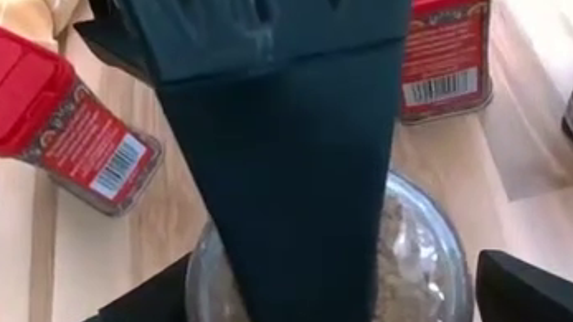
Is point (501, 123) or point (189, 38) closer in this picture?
point (189, 38)

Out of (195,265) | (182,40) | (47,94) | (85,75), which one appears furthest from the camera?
(85,75)

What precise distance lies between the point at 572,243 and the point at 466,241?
40mm

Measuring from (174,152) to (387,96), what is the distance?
0.771ft

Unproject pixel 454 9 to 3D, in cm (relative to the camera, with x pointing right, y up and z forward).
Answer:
(5.8, 5.2, 18.3)

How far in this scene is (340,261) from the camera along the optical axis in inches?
2.58

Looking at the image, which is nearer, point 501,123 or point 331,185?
point 331,185

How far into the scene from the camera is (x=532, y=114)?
23.5cm

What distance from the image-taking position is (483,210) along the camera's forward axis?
22.4 centimetres

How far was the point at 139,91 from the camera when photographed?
0.313 metres

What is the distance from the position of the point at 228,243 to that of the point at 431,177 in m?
0.189

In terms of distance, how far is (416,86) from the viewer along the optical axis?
0.726 feet

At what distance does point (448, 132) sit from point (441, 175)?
2.2 cm

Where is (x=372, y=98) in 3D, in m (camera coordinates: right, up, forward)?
(0.010, 0.007, 0.062)

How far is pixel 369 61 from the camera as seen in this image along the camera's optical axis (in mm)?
61

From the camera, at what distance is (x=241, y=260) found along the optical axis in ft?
0.206

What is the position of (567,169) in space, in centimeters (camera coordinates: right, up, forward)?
(11.8, -0.4, 22.0)

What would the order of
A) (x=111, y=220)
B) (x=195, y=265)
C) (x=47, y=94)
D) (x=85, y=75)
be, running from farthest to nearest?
(x=85, y=75) → (x=111, y=220) → (x=47, y=94) → (x=195, y=265)

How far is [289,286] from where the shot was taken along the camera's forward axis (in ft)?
0.214

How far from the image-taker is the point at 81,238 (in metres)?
0.281

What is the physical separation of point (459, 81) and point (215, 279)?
0.166 metres

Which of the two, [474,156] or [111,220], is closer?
[474,156]
